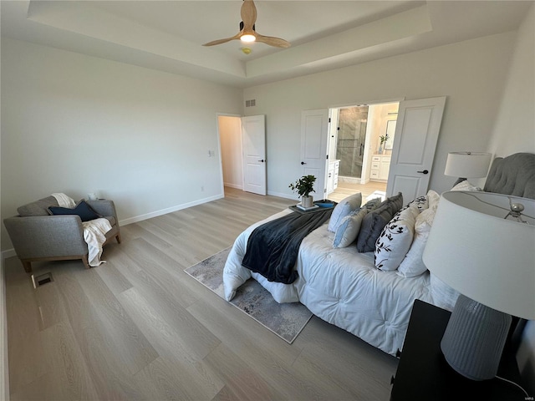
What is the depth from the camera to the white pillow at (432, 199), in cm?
191.7
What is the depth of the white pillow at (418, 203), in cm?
192.4
